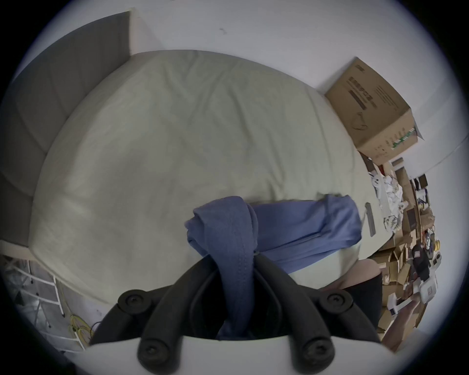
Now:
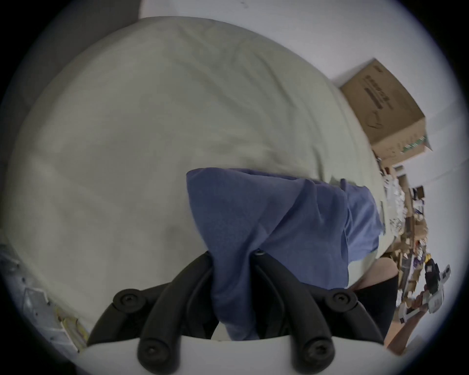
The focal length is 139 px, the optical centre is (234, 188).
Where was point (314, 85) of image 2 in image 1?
[286, 104]
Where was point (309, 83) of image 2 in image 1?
[279, 104]
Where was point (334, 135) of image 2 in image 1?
[299, 155]
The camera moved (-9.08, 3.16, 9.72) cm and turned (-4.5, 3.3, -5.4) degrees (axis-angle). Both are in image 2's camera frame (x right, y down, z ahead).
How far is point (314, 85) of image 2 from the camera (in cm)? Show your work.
Same point in image 1: (286, 104)
Lens distortion: too large to triangulate
Estimated depth: about 40.3 cm
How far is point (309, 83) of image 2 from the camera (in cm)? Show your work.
Same point in image 1: (279, 104)
Lens distortion: too large to triangulate
Estimated depth: about 38.1 cm
